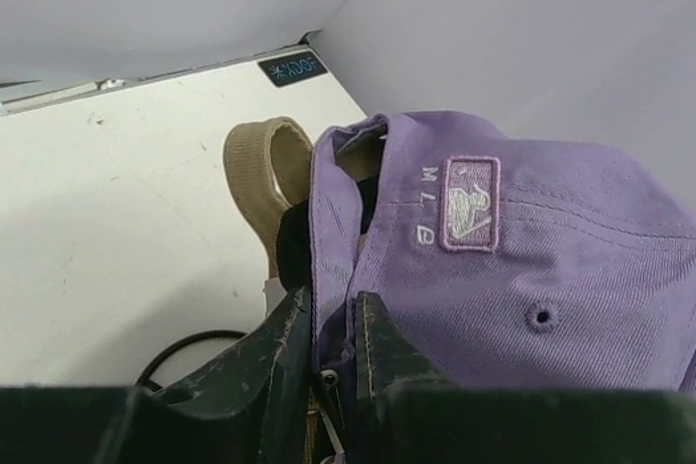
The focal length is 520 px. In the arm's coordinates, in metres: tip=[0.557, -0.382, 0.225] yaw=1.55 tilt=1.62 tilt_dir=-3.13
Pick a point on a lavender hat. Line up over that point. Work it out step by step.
Lavender hat: at (538, 265)
Spot straight below the gripper: (336, 303)
Gap right in the picture: about 0.040 m
Gap up in the picture: about 0.008 m
Picture right, in the arm's axes = (cos(yaw), sin(yaw)) = (cos(1.55), sin(1.55)) = (0.021, 1.000)
Picture up, in the arm's axes = (-sin(yaw), cos(yaw)) = (-1.000, 0.021)
Move = gap right * picture right + gap up * picture up = 0.040 * (0.021, 1.000) + 0.008 * (-1.000, 0.021) = (-0.007, 0.040) m
Target = tip + move = (0.557, -0.382) + (-0.007, 0.040) = (0.550, -0.342) m
Distance to move = sqrt((-0.007)^2 + 0.040^2) = 0.041 m
Lined up before the move (within 0.02 m)? 0.041 >= 0.02, so no
